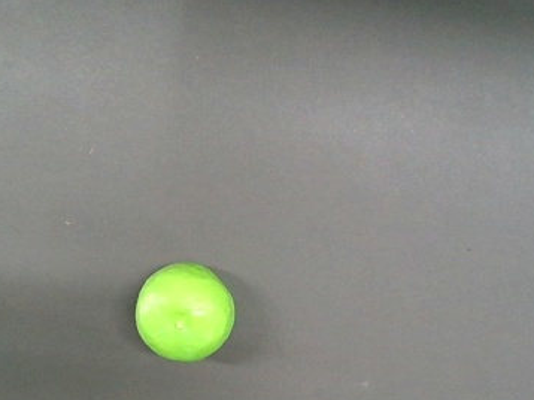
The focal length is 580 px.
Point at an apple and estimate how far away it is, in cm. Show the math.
Position in the image: (185, 312)
Edges: (134, 312), (234, 312)
Size in the image = 234 - 134 = 100 px
Actual size ≈ 7.5 cm
Distance from the camera = focal length × actual size / size in the image = 580 × 7.5 / 100 = 43.5 cm
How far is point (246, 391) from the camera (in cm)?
50.7
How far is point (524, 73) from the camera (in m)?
0.459
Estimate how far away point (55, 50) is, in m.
0.457
